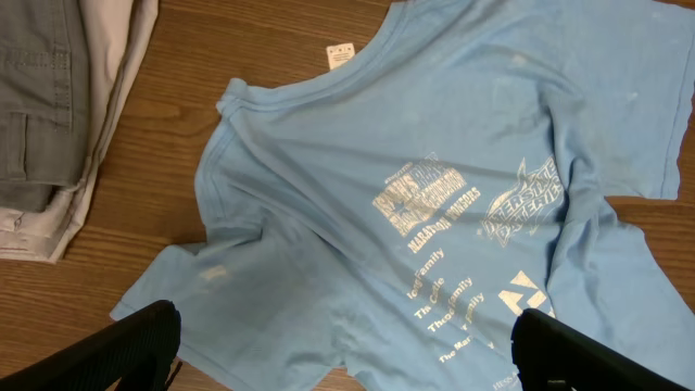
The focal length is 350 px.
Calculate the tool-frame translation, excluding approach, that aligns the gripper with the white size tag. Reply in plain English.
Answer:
0.007 m to the left and 0.048 m up to line up with the white size tag.
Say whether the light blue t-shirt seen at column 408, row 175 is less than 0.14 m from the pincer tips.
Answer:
no
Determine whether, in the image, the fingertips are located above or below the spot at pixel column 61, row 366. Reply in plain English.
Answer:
The fingertips appear above the spot at pixel column 61, row 366 in the image.
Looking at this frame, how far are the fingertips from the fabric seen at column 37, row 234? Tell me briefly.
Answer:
Around 0.302 m, I'd say.
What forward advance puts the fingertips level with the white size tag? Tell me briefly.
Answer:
Still 0.292 m.
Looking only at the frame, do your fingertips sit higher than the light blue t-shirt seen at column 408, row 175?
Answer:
No.
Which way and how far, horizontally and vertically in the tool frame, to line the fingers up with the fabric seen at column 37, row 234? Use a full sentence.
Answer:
It's 0.244 m to the left and 0.074 m down in the gripper's frame.
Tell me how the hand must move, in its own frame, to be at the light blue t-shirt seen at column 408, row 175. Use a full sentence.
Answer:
Go 0.058 m to the right, 0.061 m down and 0.249 m forward.
